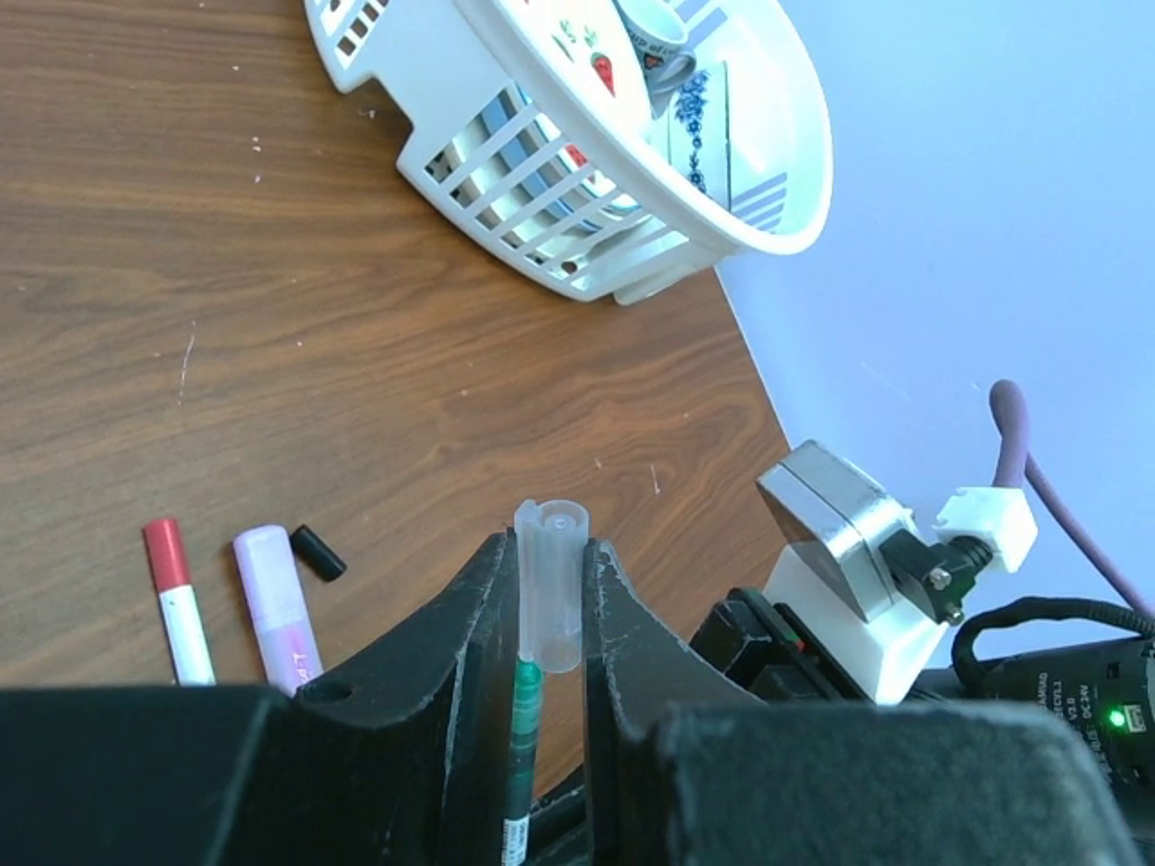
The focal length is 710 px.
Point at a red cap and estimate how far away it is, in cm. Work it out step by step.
Pixel: (163, 533)
Edge pixels: (159, 521), (173, 586)
Span in the image = sqrt((173 - 159)**2 + (586 - 521)**2) = 66 px
Real span ~ 2.9 cm
Depth = focal length * real span / span in the image = 710 * 2.9 / 66 = 31.2 cm
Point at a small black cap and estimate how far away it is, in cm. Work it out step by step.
Pixel: (307, 542)
Edge pixels: (294, 532), (338, 576)
Span in the image = sqrt((338 - 294)**2 + (576 - 532)**2) = 62 px
Real span ~ 3.1 cm
Depth = focal length * real span / span in the image = 710 * 3.1 / 62 = 35.5 cm
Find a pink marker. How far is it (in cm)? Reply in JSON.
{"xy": [278, 612], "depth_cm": 31.5}
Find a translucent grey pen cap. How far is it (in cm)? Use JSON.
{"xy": [551, 531], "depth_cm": 14.2}
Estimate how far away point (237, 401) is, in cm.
34.6
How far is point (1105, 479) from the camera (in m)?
0.611
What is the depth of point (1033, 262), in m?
0.604
